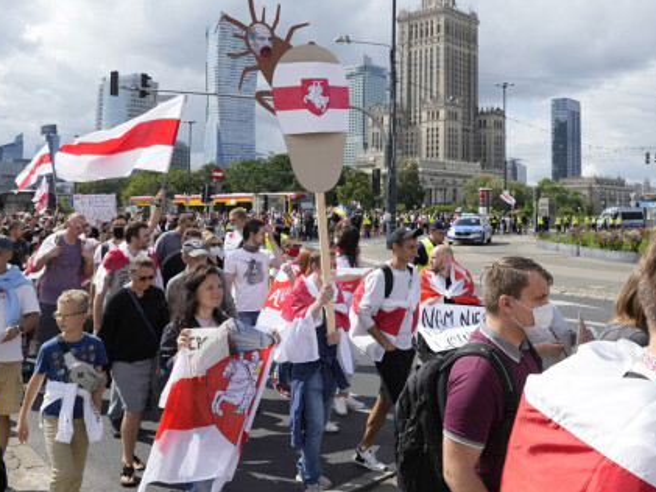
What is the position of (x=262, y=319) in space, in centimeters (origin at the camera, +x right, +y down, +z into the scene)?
(-60, 70, 611)

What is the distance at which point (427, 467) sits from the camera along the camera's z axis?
2525mm

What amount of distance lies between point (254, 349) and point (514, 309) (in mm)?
2249

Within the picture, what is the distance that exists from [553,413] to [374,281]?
4269mm

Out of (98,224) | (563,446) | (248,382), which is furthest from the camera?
(98,224)

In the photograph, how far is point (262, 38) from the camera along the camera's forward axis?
5667 millimetres

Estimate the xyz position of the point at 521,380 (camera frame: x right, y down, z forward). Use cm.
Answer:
(76, 53, 244)

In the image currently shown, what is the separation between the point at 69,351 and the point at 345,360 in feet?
7.22

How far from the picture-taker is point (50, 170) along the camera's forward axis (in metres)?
16.5

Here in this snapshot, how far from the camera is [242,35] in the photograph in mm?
5991

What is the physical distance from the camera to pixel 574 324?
11.3 meters

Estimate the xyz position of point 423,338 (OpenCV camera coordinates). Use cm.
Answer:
(52, 51, 347)

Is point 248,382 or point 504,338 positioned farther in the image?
point 248,382

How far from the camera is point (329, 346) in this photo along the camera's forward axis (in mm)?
5262

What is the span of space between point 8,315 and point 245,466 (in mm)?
2389

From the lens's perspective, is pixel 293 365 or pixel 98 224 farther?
pixel 98 224

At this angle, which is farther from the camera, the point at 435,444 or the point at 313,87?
the point at 313,87

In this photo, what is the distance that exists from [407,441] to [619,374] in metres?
1.42

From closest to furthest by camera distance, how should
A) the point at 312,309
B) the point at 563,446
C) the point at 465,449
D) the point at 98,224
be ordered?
the point at 563,446
the point at 465,449
the point at 312,309
the point at 98,224

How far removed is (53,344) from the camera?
15.1 ft

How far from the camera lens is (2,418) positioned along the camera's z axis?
573 centimetres

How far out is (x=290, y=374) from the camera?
527cm

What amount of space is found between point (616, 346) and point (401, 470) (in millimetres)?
1403
